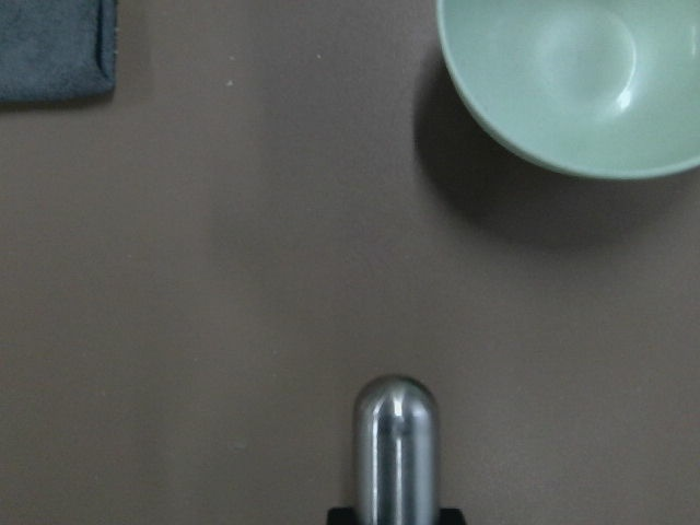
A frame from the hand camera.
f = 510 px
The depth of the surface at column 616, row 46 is 23.1 cm.
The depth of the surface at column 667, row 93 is 22.0 cm.
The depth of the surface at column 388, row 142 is 24.6 cm.
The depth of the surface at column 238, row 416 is 24.9 cm.
